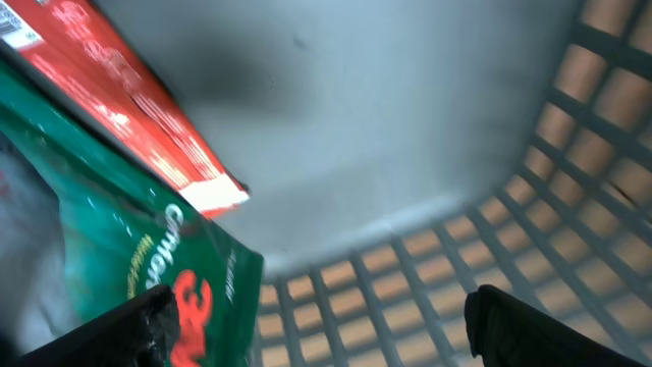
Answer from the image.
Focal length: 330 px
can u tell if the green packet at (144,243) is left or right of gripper Left
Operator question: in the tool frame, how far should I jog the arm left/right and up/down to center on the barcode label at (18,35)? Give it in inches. Left 3.4 inches and up 2.7 inches
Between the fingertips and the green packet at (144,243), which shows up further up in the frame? The green packet at (144,243)
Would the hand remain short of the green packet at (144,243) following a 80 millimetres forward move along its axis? No
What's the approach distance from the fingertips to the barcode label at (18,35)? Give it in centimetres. Approximately 3.2 centimetres
